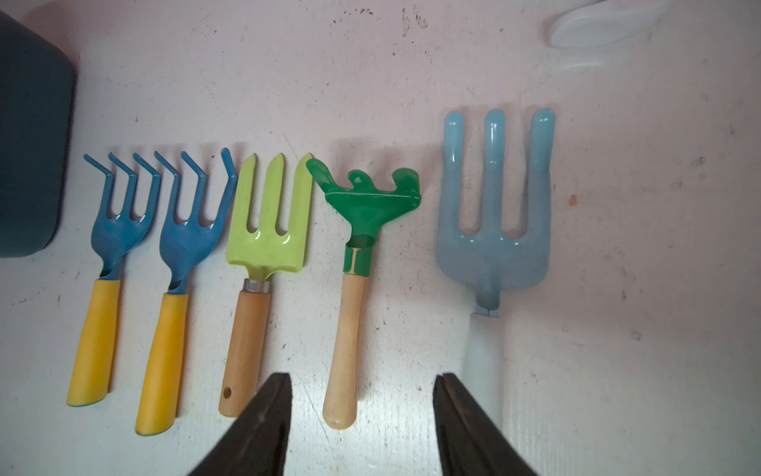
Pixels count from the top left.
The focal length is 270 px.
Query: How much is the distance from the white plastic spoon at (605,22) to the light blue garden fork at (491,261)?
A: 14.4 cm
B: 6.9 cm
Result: A: 14.4 cm
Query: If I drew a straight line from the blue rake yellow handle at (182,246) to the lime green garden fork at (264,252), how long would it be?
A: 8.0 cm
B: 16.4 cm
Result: A: 8.0 cm
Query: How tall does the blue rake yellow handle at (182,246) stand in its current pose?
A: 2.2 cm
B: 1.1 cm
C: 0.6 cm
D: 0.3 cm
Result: A: 2.2 cm
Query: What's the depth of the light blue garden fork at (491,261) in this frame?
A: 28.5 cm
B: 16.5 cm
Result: B: 16.5 cm
